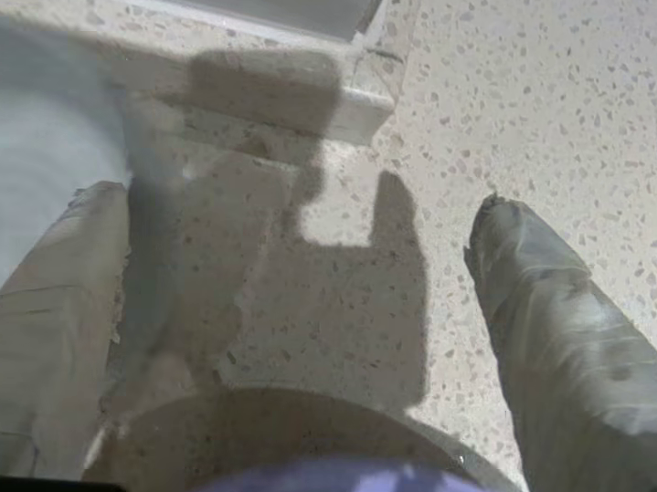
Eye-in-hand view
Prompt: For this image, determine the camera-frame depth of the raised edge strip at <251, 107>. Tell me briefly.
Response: Looks like 20.8 cm.

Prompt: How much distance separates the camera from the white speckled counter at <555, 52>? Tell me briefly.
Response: Around 24.2 cm.

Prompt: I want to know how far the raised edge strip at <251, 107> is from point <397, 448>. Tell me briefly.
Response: Just about 13.1 cm.

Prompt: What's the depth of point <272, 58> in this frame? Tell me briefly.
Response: About 18.0 cm.

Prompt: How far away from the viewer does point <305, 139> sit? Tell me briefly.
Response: It's roughly 22.2 cm from the lens.

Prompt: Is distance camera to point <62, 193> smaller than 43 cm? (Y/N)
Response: Y

